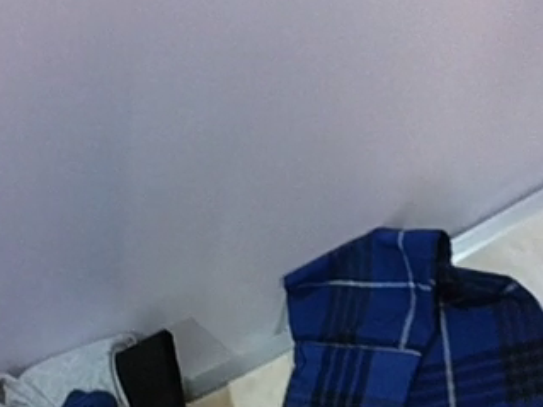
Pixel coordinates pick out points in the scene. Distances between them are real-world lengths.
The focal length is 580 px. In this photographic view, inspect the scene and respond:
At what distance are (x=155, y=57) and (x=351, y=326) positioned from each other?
0.767ft

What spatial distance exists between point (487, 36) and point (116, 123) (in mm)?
222

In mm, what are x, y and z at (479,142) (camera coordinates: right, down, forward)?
(141, -43, 376)

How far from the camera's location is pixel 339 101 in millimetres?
336

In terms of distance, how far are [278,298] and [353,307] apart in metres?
0.059

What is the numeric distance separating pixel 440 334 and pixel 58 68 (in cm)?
29.4

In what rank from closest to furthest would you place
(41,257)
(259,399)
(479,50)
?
(479,50)
(41,257)
(259,399)

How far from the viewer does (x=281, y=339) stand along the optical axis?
451 millimetres

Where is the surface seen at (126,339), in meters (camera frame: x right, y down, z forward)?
(-0.105, 0.099, 0.405)

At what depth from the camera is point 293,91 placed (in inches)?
12.79

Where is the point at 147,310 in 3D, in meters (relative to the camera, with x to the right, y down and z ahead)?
(-0.093, 0.079, 0.420)

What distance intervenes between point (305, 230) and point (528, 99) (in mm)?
178

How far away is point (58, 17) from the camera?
0.875ft

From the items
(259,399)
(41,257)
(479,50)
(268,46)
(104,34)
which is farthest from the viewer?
(259,399)

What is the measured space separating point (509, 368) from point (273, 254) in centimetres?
18.0

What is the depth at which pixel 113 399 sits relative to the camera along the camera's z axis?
1.153ft

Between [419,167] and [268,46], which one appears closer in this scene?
[268,46]

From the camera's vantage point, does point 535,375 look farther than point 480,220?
No

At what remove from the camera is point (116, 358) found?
38.3 cm

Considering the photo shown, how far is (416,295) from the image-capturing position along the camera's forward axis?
0.391 metres

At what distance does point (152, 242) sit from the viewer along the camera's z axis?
0.377 metres

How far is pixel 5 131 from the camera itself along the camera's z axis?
30.0 centimetres

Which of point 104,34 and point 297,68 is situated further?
point 297,68
